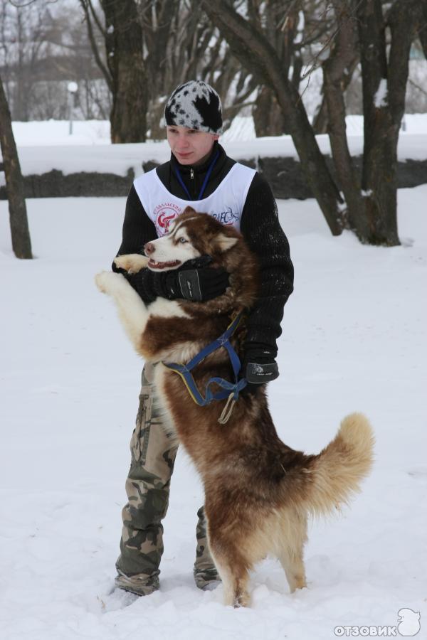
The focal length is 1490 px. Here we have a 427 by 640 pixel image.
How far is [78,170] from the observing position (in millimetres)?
22781

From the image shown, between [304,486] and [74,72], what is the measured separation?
66.7 meters

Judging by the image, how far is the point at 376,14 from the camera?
1991 cm

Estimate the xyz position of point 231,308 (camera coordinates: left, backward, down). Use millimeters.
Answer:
(-78, -6359, -50)

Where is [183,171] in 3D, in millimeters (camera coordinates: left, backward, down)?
(128, -6461, -644)

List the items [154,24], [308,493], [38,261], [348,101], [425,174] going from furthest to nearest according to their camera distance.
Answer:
[348,101]
[154,24]
[425,174]
[38,261]
[308,493]

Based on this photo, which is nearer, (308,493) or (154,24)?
(308,493)

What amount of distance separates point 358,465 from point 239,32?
47.0 ft

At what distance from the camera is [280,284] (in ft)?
20.5

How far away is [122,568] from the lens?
6.75 meters

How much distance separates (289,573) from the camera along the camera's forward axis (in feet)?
20.4

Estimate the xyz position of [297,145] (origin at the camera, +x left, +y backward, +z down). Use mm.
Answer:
(-1158, -20453, -2400)

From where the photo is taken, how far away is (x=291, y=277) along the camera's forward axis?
643 centimetres

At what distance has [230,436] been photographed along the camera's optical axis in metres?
6.03

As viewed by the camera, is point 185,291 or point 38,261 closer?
point 185,291

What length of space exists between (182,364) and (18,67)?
67.2 metres

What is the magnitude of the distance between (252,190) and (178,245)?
1.30 feet

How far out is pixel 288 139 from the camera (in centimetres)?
2598

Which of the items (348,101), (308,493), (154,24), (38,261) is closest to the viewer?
(308,493)

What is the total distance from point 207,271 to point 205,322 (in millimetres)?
253

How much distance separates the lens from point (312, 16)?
1532 inches

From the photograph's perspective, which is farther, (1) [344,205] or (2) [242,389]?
(1) [344,205]

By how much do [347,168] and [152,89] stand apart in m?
17.7
